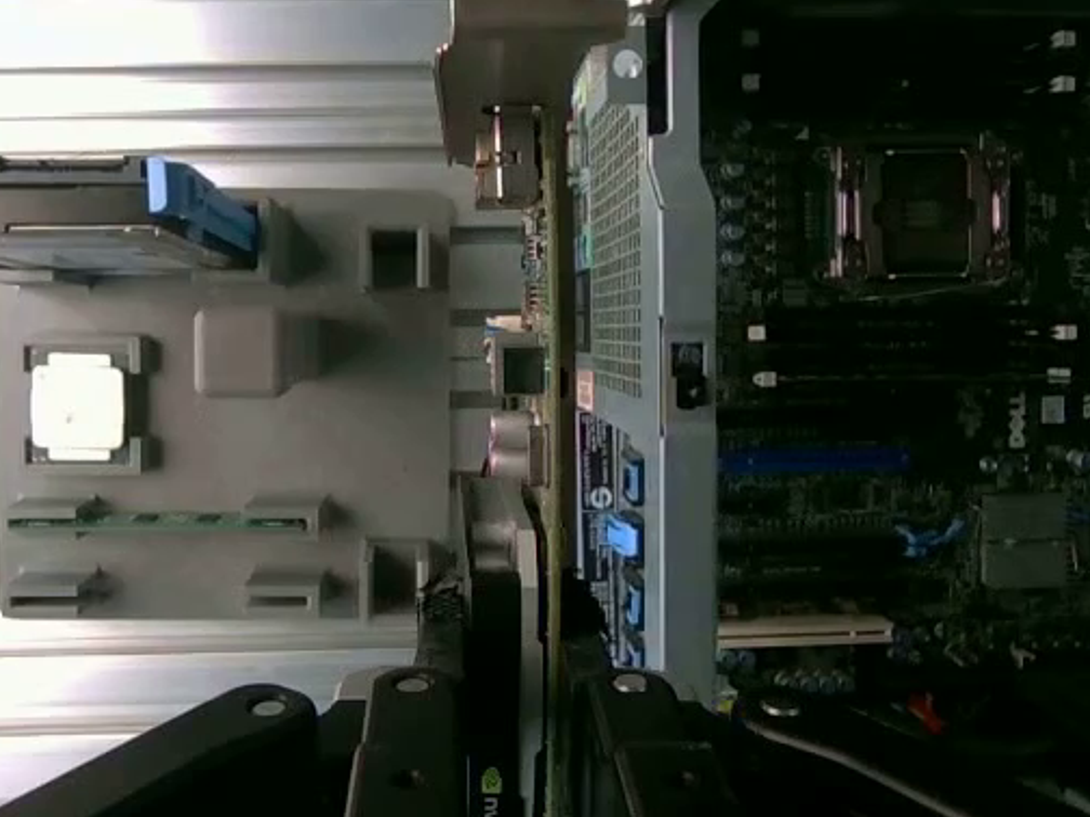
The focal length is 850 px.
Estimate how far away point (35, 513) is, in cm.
38.4
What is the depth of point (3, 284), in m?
0.387
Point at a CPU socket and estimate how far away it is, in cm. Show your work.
Position in the image: (918, 202)
Endpoints: (836, 211), (1007, 208)
Apparent span = √((1007 - 836)² + (211 - 208)²) = 171 px
True span ≈ 8.3 cm
Distance = focal length × true span / apparent span = 850 × 8.3 / 171 = 41.3 cm
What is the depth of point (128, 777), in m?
0.084
